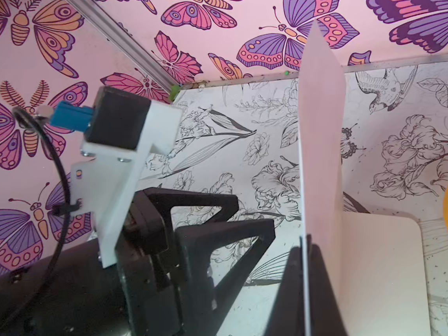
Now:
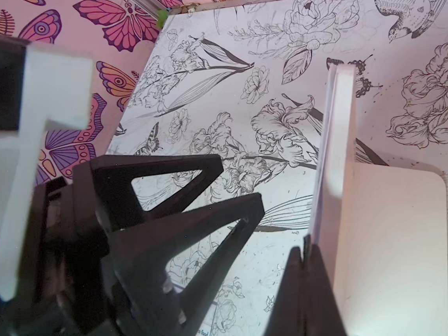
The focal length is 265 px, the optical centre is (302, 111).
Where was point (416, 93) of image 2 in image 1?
[393, 154]
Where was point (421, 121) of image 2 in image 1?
[398, 177]
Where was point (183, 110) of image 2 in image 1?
[188, 172]
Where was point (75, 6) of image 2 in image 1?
[102, 79]
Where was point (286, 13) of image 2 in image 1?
[285, 90]
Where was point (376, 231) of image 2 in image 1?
[364, 275]
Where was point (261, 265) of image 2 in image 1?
[255, 320]
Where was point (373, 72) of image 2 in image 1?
[358, 137]
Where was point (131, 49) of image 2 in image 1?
hidden
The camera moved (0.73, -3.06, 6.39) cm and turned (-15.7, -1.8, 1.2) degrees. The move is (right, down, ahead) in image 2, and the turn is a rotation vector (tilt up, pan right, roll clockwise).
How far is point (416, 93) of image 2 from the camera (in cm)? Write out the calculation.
Same point in image 1: (393, 154)
Lens distortion: small
With the camera's turn undone = (393, 154) rotated by (15.7, 1.8, -1.2) degrees = (402, 79)
Disparity in x = 402 − 416 = -14 px
Pixels from centre = 402 − 302 = 100 px
Depth = (focal length × move right − pixels from centre × move ahead) / disparity = (265 × 0.73 − 100 × 6.39) / (-14) = (193.45 − 639) / (-14) = -445.55 / (-14) = 31.8 cm
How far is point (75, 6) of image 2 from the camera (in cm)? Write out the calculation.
Same point in image 1: (102, 79)
Lens distortion: small, but non-square pixels can throw off triangulation
Depth by eye ≈ 58.7 cm
